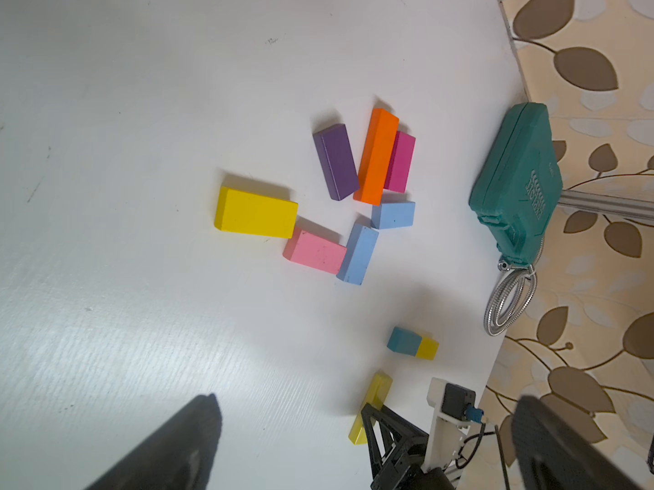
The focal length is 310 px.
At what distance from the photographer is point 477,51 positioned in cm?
37.9

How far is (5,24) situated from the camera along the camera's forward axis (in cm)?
16.6

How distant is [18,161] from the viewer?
0.181 m

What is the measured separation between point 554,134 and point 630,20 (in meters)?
0.266

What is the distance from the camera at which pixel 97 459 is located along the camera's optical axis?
9.55 inches

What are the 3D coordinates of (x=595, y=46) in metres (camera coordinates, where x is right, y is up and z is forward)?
(0.394, 0.274, 0.391)

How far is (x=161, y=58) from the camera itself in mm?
201

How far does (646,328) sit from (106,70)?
0.948 metres

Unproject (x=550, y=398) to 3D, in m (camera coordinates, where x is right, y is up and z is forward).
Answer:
(0.540, -0.346, 0.671)

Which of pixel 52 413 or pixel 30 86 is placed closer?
pixel 30 86

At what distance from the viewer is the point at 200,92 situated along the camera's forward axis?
217 millimetres

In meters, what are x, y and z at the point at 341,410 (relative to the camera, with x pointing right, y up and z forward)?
(0.022, -0.198, 0.394)

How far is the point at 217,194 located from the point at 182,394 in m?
0.155

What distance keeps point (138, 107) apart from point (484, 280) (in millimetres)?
571

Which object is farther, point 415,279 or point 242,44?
point 415,279

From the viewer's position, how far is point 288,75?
0.808 ft

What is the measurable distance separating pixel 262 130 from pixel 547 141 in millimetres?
473

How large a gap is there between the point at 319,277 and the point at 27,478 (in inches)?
9.06

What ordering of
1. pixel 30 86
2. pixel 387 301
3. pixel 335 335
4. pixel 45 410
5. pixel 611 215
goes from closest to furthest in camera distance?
pixel 30 86, pixel 45 410, pixel 335 335, pixel 387 301, pixel 611 215

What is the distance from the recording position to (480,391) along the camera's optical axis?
2.292 feet

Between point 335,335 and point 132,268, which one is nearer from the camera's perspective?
point 132,268

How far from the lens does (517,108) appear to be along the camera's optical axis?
44.2 cm

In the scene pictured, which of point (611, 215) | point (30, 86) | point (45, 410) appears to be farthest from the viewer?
point (611, 215)
